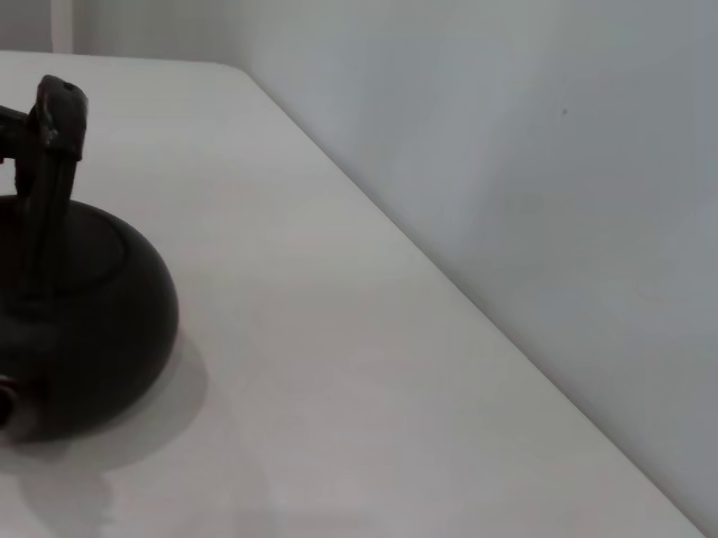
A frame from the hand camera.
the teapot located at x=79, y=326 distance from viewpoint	282 millimeters
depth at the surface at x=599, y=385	439 millimeters
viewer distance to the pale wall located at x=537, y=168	452 millimeters
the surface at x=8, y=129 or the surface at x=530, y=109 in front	the surface at x=8, y=129
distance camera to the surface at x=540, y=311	469 millimeters
